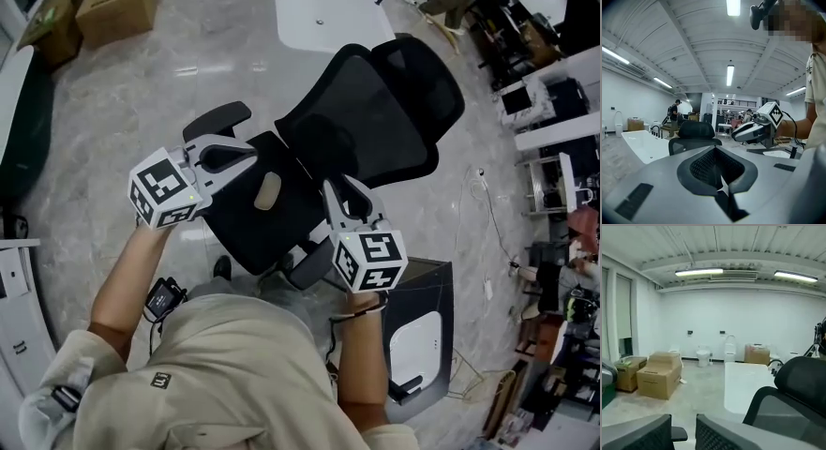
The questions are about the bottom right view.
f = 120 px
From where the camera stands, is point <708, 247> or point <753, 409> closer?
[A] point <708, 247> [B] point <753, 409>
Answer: B
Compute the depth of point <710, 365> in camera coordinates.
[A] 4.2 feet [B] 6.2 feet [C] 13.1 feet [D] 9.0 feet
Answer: C
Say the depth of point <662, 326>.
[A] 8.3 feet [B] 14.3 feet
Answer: B
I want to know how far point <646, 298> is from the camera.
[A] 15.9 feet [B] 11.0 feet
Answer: B
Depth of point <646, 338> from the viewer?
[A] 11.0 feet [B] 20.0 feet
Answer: A
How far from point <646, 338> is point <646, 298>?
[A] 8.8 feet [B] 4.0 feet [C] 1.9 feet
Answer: B
